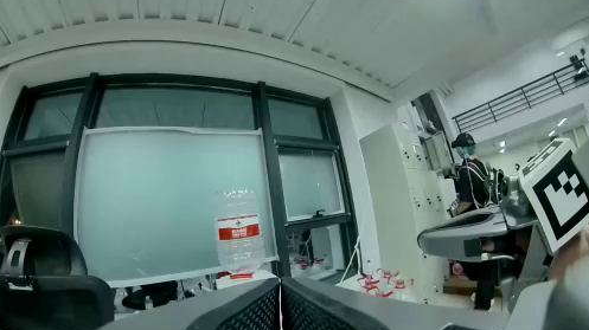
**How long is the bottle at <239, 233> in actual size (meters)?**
0.414 meters.

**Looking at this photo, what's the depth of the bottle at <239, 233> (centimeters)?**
80.3 centimeters.

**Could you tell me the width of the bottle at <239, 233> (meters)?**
0.219 meters.

